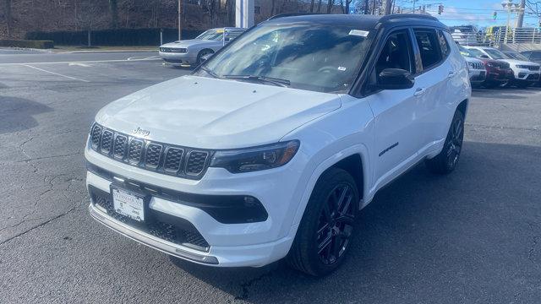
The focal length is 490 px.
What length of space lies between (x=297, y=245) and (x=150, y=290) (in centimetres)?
110

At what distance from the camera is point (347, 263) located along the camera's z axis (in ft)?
12.8

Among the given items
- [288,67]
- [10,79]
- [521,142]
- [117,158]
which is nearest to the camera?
[117,158]

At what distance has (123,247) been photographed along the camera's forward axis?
4066mm

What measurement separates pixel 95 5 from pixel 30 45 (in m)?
16.1

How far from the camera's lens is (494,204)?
530cm

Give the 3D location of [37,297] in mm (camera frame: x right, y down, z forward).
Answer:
(-1590, 996, 3326)

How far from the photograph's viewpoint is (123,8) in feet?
178

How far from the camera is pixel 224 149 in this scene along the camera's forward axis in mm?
2910

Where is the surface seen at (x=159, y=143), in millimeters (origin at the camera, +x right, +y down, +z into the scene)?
(-702, -51, 3076)

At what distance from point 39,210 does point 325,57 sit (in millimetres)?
3121

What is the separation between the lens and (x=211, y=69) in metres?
4.73

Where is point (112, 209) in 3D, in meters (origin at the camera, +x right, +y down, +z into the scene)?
(-1.14, 0.41, 3.50)

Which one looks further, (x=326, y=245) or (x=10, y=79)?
(x=10, y=79)

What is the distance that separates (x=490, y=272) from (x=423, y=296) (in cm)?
75

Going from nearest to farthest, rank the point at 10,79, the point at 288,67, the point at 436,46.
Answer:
the point at 288,67 → the point at 436,46 → the point at 10,79

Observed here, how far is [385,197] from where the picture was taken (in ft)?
17.7

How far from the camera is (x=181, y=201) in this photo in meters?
3.01

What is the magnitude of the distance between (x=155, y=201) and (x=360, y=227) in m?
2.20

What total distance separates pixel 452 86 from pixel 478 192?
128cm

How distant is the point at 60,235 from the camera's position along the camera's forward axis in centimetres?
427

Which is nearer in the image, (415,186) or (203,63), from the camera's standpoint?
(203,63)
